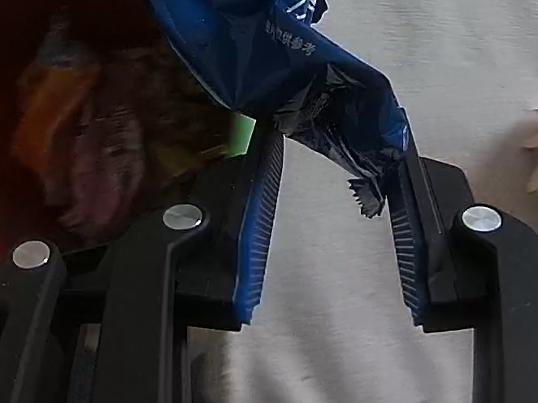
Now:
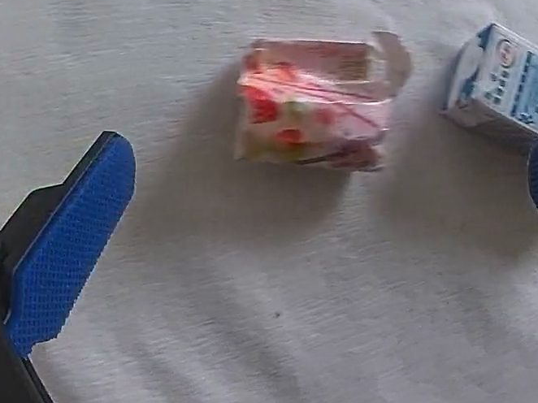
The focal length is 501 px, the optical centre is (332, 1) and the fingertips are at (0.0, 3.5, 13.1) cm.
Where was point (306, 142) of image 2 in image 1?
out of view
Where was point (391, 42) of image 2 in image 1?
out of view
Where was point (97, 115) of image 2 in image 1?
[424, 142]
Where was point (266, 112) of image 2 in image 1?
out of view
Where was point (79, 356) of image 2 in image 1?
[356, 336]
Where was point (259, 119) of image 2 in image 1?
out of view
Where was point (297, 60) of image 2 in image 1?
out of view
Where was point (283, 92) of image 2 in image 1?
out of view
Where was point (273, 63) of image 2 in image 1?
out of view
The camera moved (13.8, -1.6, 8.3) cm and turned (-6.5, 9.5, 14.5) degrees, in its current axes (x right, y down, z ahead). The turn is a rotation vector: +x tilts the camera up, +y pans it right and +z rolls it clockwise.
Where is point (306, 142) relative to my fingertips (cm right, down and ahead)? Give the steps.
Same point in image 1: out of view, so can't triangulate
Depth: about 22.4 cm
Right of the camera: about -1.2 cm
Down from the camera: about 6.5 cm
From the fingertips = (right, down, depth) - fingertips = (-1.2, 6.5, 22.4) - (0.0, 3.5, 13.1) = (-1.2, 3.0, 9.3) cm
Between the fingers? no
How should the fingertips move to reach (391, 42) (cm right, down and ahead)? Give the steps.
Same point in image 1: out of view, so can't triangulate
Depth: about 25.0 cm
Right of the camera = (x - centre x) * depth / focal length = (391 - 332) * 25.0 / 501 = 2.9 cm
Down from the camera = (y - centre y) * depth / focal length = (42 - 1) * 25.0 / 501 = 2.0 cm
From the fingertips = (right, down, depth) - fingertips = (2.9, 2.0, 25.0) - (0.0, 3.5, 13.1) = (2.9, -1.5, 11.9) cm
Between the fingers? no
